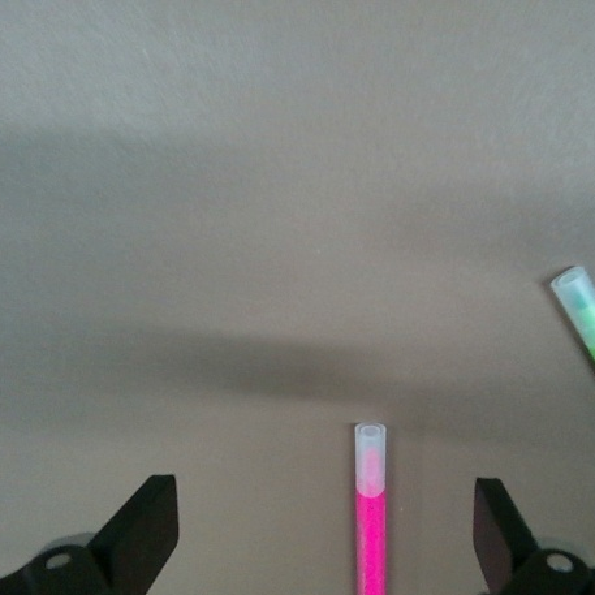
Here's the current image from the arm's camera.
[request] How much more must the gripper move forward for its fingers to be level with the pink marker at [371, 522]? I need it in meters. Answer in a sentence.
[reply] The approach-axis offset between the TCP and the pink marker at [371, 522] is 0.098m.
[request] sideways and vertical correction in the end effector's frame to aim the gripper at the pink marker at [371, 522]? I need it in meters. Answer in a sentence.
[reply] To center the pink marker at [371, 522] on the tool axis, the gripper moves 0.017m right and 0.055m down.
